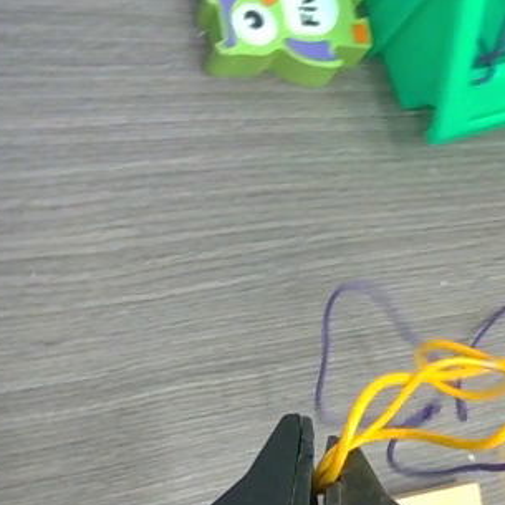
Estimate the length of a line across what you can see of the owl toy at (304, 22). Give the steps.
Actual size ≈ 7.0 cm
Edge pixels: (199, 22), (366, 22)
Size in the image = 366 − 199 = 167 px
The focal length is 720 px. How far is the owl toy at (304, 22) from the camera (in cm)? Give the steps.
Depth = focal length × actual size ÷ size in the image = 720 × 7.0 ÷ 167 = 30.2 cm
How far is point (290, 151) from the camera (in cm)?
30.0
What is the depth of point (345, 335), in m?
0.299
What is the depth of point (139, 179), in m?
0.272
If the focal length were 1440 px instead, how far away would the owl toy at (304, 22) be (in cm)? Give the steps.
Depth = focal length × actual size ÷ size in the image = 1440 × 7.0 ÷ 167 = 60.4 cm
